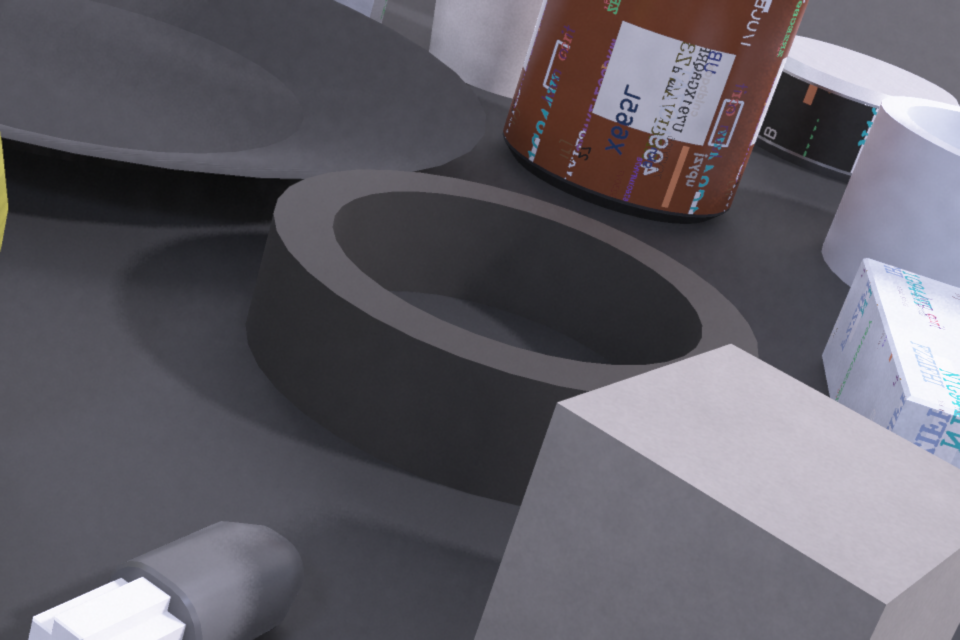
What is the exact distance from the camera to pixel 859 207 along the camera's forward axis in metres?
0.43

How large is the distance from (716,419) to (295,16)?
31.2 centimetres

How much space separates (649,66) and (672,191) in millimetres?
38

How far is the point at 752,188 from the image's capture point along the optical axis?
503 millimetres

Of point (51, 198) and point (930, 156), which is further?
point (930, 156)

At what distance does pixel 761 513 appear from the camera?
177 millimetres

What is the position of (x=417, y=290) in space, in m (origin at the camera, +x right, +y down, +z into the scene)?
(-0.014, -0.007, 0.335)

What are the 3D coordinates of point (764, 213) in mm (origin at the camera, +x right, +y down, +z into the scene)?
(91, -34, 479)

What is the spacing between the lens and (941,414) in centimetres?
28.3

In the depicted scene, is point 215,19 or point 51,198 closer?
point 51,198

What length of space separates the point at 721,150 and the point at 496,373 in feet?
0.66

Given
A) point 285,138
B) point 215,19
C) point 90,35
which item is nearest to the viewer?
point 285,138

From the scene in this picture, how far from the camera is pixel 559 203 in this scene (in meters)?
0.43

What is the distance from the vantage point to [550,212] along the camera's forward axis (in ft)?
1.10

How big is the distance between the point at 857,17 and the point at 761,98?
58.8 centimetres

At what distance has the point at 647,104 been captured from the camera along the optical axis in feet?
1.37

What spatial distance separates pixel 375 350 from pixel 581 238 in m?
0.09

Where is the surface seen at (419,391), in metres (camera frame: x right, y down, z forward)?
(-0.010, 0.012, 0.255)

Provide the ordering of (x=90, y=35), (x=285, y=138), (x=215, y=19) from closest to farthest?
1. (x=285, y=138)
2. (x=90, y=35)
3. (x=215, y=19)

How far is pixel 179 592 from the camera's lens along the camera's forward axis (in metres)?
0.19

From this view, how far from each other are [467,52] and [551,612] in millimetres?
347

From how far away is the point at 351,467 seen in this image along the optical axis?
0.839 ft

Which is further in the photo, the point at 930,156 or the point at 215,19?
the point at 215,19
